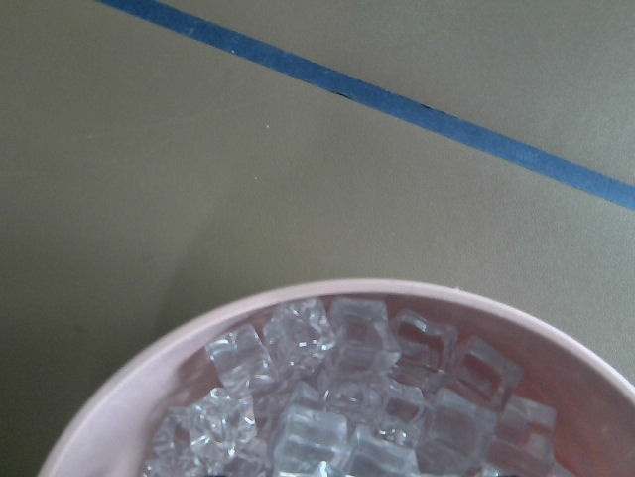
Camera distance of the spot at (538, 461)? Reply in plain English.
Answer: Roughly 16.8 centimetres from the viewpoint.
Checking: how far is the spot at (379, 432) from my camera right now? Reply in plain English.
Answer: It's 16.8 centimetres away.
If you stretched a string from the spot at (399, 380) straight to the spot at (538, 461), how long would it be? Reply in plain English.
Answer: Looks like 5.9 centimetres.
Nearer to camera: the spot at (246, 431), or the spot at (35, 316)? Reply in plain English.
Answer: Going with the spot at (246, 431).
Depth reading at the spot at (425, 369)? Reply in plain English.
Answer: The spot at (425, 369) sits about 17.0 centimetres away.
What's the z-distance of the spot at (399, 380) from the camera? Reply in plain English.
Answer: About 16.9 centimetres.
